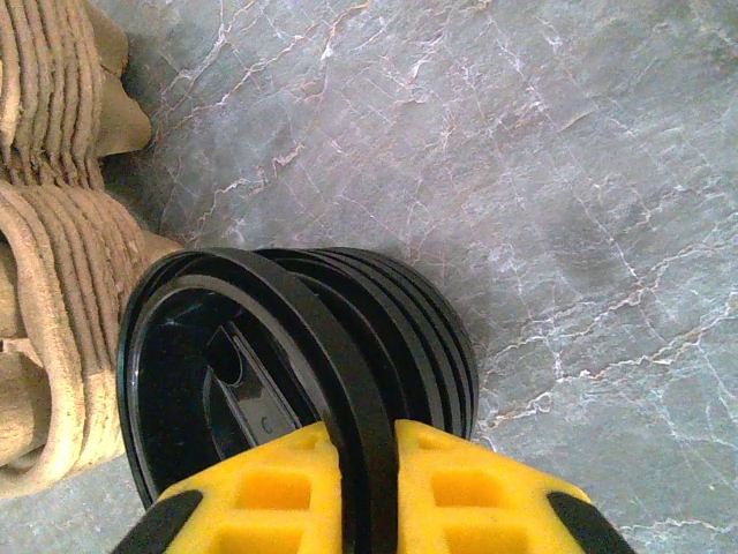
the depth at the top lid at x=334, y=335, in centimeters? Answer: 8.1 centimetres.
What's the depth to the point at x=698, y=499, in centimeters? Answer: 13.2 centimetres.
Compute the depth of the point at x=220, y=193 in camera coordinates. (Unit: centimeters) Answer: 20.0 centimetres.
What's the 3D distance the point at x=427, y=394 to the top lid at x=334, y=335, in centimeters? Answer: 3.1 centimetres.
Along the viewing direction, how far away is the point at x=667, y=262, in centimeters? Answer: 13.1 centimetres.
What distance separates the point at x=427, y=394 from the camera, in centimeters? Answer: 10.0 centimetres.
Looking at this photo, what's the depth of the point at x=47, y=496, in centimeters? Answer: 27.6 centimetres.
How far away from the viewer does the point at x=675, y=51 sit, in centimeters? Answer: 12.6 centimetres.
